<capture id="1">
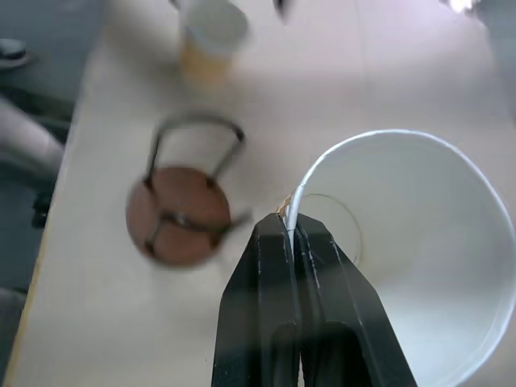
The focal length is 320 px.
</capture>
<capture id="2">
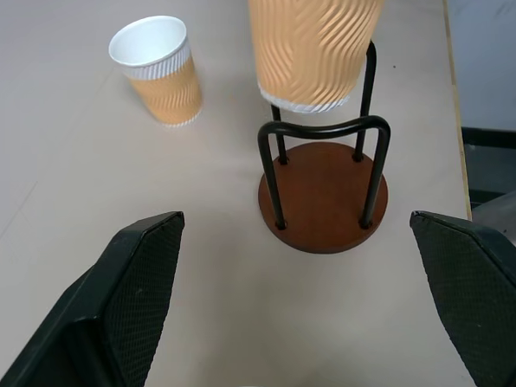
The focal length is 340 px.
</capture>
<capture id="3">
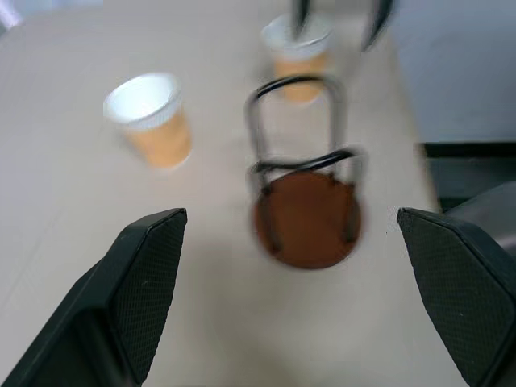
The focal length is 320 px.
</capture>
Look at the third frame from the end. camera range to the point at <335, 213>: 15.2 cm
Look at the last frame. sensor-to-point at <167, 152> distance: 34.6 cm
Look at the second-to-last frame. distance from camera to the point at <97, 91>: 40.0 cm
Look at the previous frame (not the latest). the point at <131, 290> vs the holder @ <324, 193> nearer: the point at <131, 290>
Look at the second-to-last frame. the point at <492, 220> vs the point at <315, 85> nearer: the point at <315, 85>
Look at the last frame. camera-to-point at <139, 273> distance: 6.9 cm
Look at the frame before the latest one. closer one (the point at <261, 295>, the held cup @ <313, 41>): the held cup @ <313, 41>
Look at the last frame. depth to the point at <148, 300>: 7.2 cm
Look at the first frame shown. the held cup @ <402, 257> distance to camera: 13.5 cm
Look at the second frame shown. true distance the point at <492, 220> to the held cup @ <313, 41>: 42.2 cm
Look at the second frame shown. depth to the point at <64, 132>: 37.1 cm
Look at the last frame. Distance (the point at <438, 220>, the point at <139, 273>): 7.5 cm
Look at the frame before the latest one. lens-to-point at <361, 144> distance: 27.6 cm
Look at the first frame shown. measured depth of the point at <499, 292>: 9.4 cm
